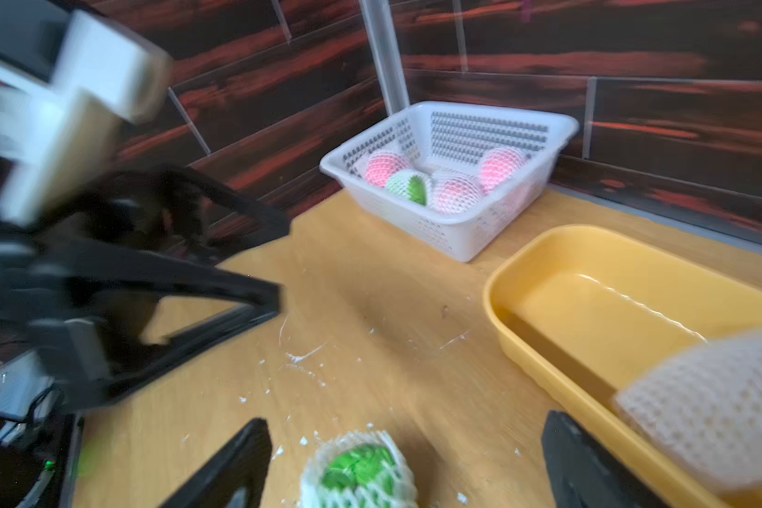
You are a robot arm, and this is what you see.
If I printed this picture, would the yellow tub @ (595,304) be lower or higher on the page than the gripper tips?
higher
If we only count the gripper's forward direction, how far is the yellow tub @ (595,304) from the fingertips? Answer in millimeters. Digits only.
213
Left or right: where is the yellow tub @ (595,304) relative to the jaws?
right
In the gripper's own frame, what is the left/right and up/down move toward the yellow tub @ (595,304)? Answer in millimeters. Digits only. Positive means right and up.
204, -104
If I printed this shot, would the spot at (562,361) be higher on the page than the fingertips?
yes
